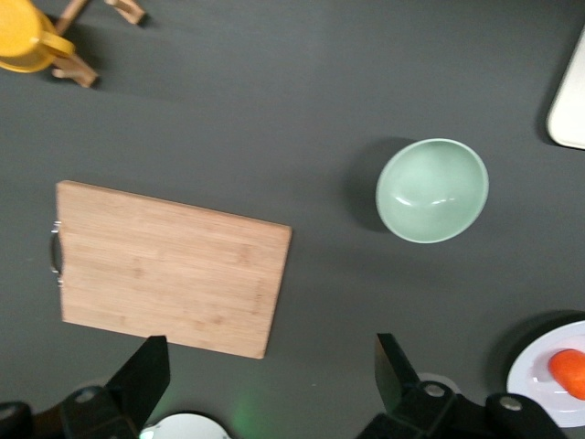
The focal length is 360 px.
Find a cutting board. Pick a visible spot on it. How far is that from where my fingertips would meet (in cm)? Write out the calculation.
Where the fingertips would meet: pixel (273, 357), depth ≈ 16.4 cm
Cutting board: pixel (186, 273), depth ≈ 53.2 cm
Ahead = object depth - fingertip depth = 53.2 - 16.4 = 36.8 cm
Right of the fingertips ≈ -15.4 cm
Down from the fingertips ≈ 1.4 cm
Distance = sqrt(ahead^2 + right^2 + down^2) = sqrt(36.8^2 + (-15.4)^2 + 1.4^2) = 39.9 cm
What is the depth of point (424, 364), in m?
0.596
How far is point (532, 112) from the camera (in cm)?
45.1
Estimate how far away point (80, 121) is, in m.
0.469
